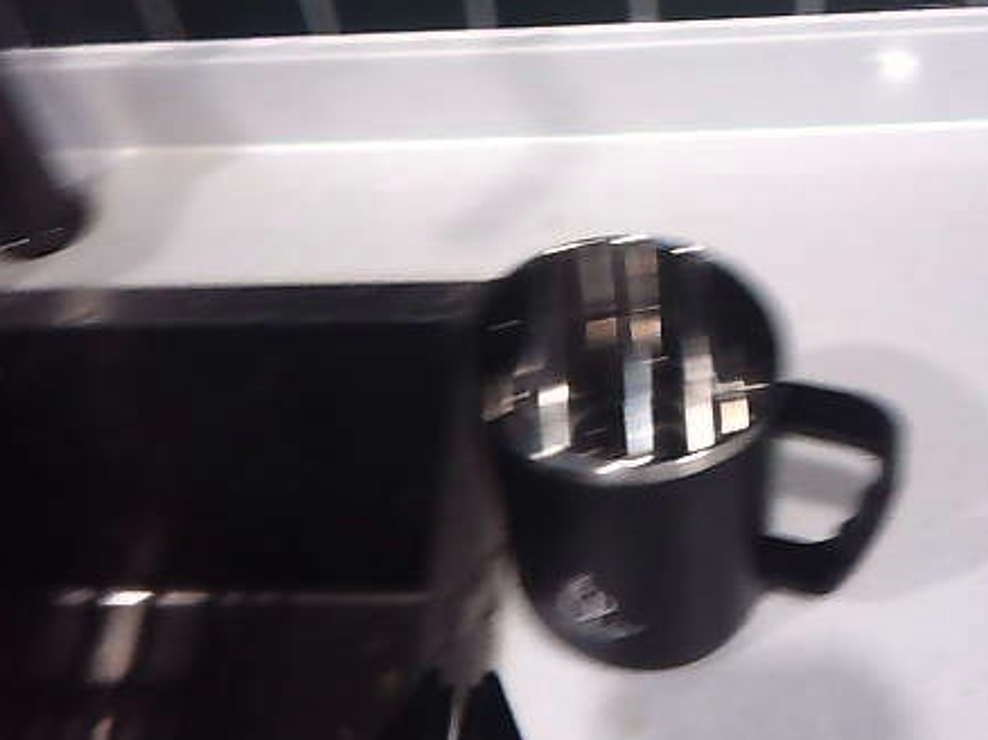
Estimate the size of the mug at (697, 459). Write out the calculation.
Real size ≈ 12.3 cm
Opposite edges: (648, 237), (735, 630)
Apparent size = √((735 - 648)² + (630 - 237)²) = 403 px
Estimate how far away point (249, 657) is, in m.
0.542
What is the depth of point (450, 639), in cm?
32.6
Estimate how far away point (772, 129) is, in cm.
50.9
